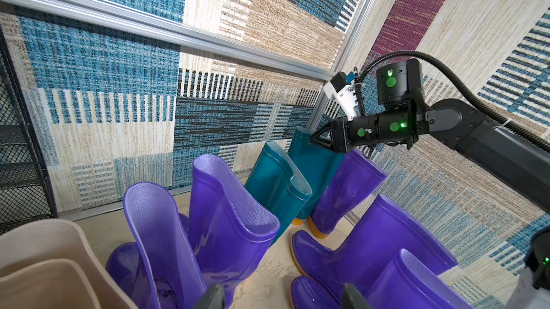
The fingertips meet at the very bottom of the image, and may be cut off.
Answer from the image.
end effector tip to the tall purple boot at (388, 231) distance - 40 centimetres.
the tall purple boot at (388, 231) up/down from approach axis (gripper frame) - 20 centimetres down.
